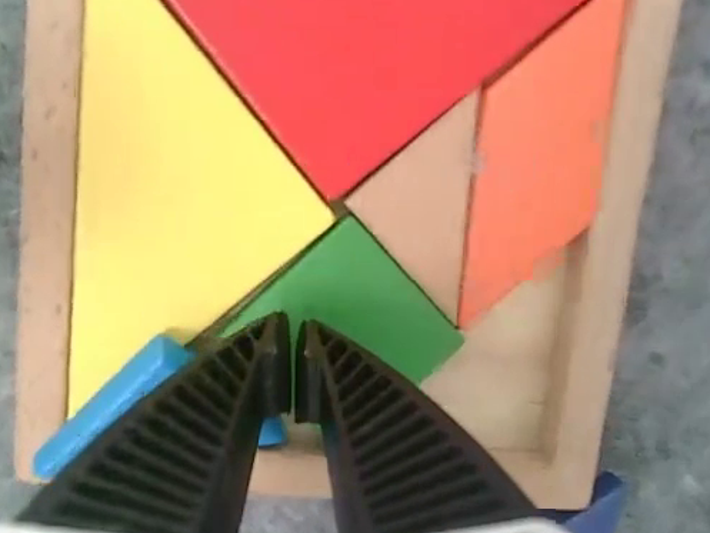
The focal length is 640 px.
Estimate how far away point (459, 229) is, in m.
0.132
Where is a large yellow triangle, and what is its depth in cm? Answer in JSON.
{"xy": [177, 207], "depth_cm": 12.8}
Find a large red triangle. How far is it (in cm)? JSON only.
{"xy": [356, 49], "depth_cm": 12.6}
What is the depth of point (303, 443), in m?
0.139
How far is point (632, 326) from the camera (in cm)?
14.8
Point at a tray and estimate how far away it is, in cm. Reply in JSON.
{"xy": [47, 105], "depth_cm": 12.3}
